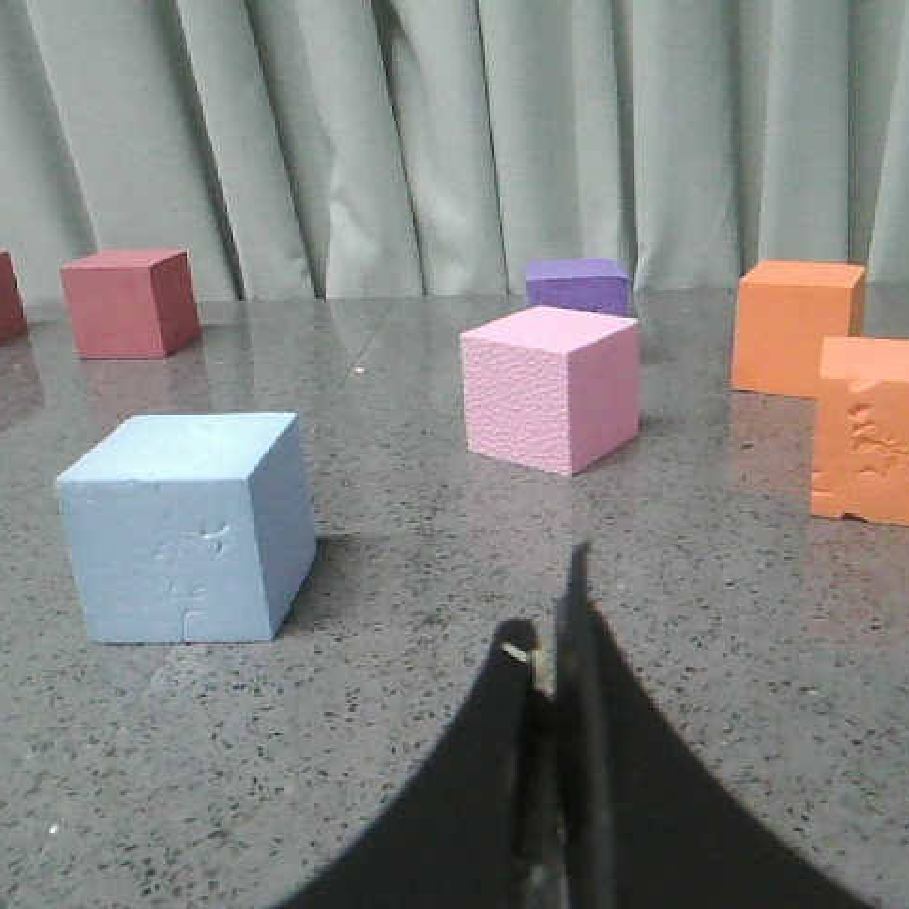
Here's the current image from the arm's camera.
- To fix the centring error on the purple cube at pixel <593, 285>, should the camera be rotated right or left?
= right
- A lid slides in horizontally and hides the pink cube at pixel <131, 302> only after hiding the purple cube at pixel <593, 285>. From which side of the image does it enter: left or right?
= right
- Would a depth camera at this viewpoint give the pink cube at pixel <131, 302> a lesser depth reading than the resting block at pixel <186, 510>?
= no
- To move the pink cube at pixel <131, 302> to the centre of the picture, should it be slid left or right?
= right
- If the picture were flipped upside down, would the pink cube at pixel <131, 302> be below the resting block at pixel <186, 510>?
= yes
